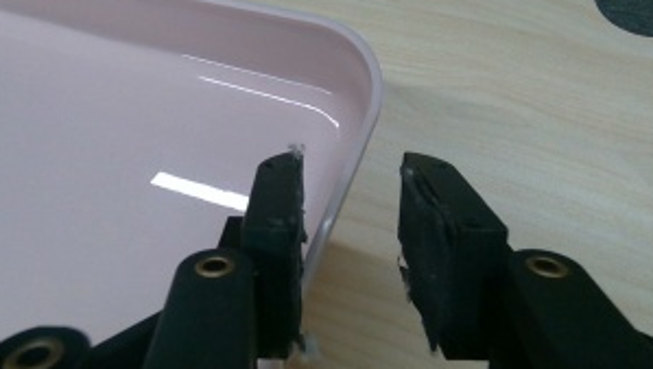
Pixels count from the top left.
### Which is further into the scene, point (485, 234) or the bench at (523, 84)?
the bench at (523, 84)

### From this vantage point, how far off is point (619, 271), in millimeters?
188 millimeters

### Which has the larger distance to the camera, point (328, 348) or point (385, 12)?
point (385, 12)

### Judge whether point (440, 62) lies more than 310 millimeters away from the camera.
no

